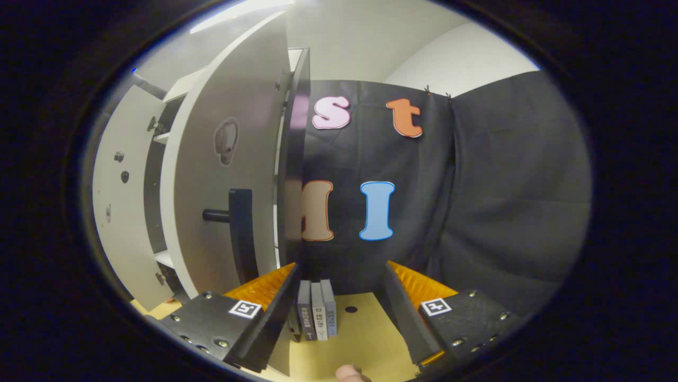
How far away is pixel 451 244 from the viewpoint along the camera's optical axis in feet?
2.41

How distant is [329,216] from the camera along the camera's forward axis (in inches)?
29.93

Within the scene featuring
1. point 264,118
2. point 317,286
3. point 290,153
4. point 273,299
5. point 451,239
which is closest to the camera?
point 273,299

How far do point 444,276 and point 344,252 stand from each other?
603 millimetres

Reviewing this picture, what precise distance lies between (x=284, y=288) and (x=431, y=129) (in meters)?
0.98

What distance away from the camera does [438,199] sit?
790mm

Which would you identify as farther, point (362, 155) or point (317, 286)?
point (362, 155)

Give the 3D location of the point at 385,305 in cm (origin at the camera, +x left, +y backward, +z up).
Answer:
(-27.7, -79.3, -75.7)

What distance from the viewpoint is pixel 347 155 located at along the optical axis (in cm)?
75.2

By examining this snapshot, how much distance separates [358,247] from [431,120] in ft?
2.83

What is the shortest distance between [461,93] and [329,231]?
4.059 feet

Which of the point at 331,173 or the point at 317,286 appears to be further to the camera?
the point at 331,173

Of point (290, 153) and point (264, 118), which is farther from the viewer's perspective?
point (290, 153)

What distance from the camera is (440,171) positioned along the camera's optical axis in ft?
2.48

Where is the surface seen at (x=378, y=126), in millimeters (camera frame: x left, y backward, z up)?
(-190, -752, 379)

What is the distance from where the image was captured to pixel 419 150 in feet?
2.54

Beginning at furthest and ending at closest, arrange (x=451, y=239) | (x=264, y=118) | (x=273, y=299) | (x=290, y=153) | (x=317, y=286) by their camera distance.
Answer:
(x=451, y=239) > (x=317, y=286) > (x=290, y=153) > (x=264, y=118) > (x=273, y=299)

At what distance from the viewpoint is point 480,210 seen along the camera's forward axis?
23.47 inches

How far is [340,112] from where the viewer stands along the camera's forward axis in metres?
0.75

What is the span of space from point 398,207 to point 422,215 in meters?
0.14

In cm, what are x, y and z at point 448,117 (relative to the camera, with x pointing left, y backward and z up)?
(-65.8, -76.8, 53.1)

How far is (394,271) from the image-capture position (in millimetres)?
125

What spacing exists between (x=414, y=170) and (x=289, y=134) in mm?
668
